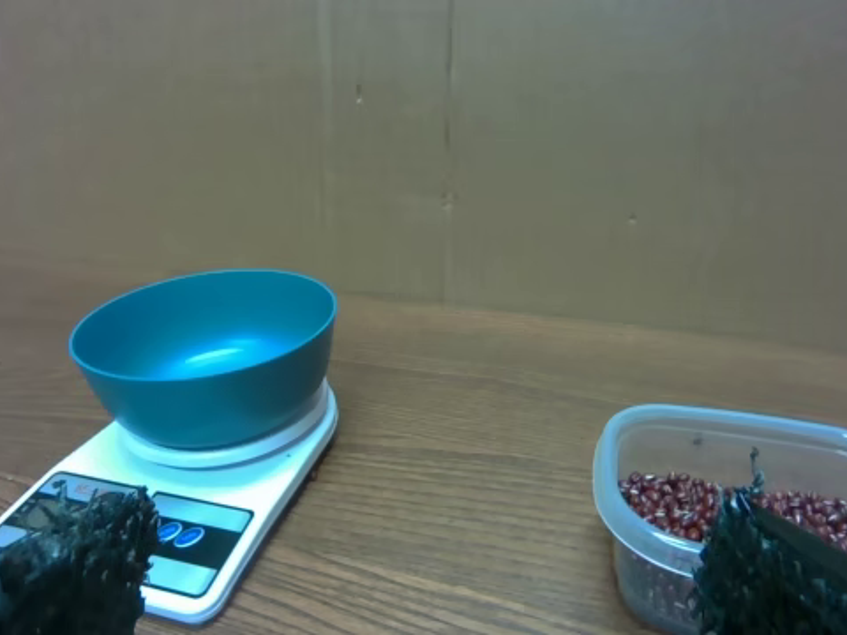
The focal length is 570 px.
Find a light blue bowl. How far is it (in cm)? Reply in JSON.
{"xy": [202, 351], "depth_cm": 44.7}
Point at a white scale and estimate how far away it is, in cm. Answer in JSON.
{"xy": [221, 491], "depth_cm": 34.2}
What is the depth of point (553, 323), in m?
0.61
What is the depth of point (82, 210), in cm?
76.2
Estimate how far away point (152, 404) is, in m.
0.32
